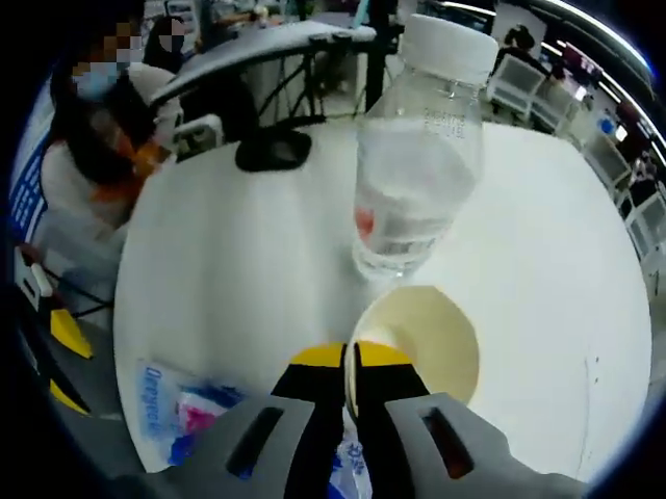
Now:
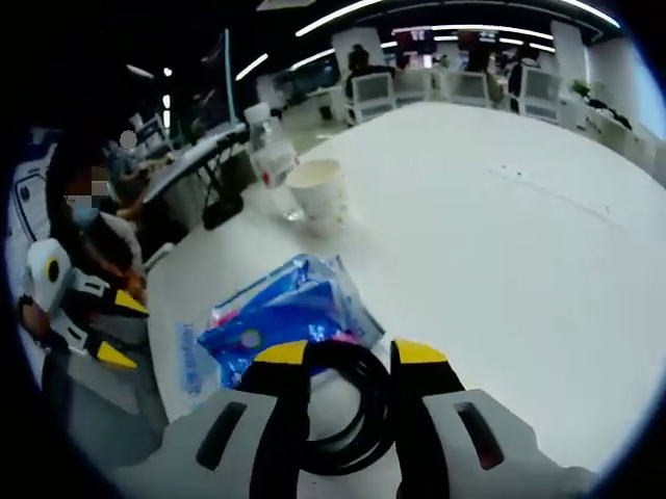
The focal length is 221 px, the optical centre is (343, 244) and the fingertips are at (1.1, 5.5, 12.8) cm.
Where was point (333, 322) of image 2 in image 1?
out of view
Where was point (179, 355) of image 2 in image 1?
[140, 405]
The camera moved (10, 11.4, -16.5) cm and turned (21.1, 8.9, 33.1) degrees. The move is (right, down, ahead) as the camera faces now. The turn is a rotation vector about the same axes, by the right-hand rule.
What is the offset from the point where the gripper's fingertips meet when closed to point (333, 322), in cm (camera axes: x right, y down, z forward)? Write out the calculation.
In image 1: out of view, so can't triangulate
Estimated depth ≈ 16.8 cm
Right of the camera ≈ -0.8 cm
Down from the camera ≈ 6.2 cm
From the fingertips = (right, down, depth) - fingertips = (-0.8, 6.2, 16.8) - (1.1, 5.5, 12.8) = (-1.9, 0.7, 4.0) cm
Would closing now pinch that exact spot? no
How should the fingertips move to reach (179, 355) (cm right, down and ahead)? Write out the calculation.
In image 1: (140, 405)
Lens distortion: too large to triangulate
Estimated depth ≈ 16.1 cm
Right of the camera ≈ -17.1 cm
Down from the camera ≈ 11.6 cm
From the fingertips = (right, down, depth) - fingertips = (-17.1, 11.6, 16.1) - (1.1, 5.5, 12.8) = (-18.2, 6.1, 3.3) cm
Would closing now pinch that exact spot? no
